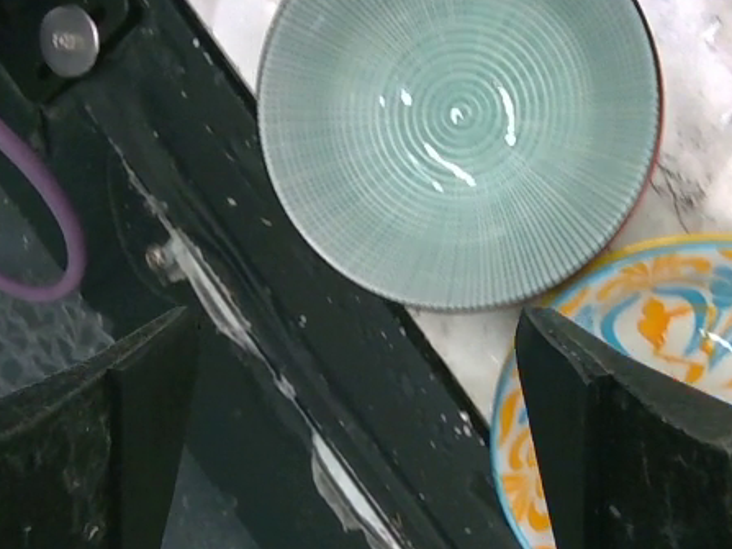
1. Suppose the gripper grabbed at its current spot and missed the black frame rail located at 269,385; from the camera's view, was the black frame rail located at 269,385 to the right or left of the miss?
Left.
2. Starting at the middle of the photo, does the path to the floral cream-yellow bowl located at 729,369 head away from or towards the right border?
Towards.
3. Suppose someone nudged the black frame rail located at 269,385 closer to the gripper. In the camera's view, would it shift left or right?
Right.
